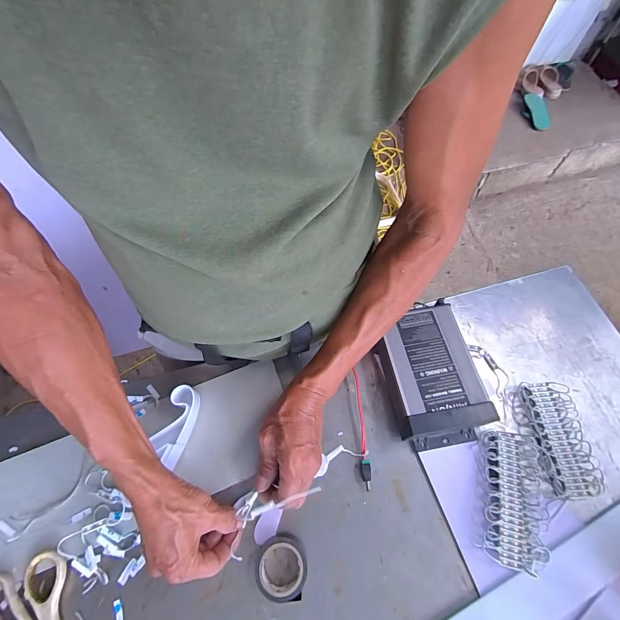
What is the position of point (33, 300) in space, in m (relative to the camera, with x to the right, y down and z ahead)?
(-0.234, -0.008, 0.273)

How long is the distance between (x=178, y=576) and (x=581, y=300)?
65.5 centimetres

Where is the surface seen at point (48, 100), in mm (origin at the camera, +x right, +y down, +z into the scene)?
(-136, -109, 168)

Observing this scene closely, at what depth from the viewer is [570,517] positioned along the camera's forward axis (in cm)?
38.4

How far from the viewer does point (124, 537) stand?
37.7 cm

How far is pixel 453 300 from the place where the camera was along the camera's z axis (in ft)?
1.709

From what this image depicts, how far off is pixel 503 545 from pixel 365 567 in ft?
0.523

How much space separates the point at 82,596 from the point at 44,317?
0.320 m

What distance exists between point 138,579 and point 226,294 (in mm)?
349

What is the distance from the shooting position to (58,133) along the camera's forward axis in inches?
7.11

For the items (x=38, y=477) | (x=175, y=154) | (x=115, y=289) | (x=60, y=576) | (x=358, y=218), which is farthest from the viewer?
(x=115, y=289)

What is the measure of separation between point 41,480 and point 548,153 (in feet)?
7.064

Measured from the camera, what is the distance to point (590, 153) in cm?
159.7

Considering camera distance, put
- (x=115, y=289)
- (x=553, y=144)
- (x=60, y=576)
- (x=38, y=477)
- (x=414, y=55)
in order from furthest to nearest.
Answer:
(x=553, y=144)
(x=115, y=289)
(x=38, y=477)
(x=60, y=576)
(x=414, y=55)

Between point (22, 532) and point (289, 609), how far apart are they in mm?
324

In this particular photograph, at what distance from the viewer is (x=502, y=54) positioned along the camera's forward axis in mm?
192

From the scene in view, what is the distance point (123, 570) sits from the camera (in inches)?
14.44

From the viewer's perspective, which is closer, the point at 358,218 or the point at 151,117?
the point at 151,117

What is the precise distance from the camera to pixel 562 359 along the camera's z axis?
0.476m

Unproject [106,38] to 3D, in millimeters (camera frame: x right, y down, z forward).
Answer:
(-94, -126, 149)

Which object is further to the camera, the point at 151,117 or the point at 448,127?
the point at 448,127

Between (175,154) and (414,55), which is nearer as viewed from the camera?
(414,55)

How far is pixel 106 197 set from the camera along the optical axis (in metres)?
0.225
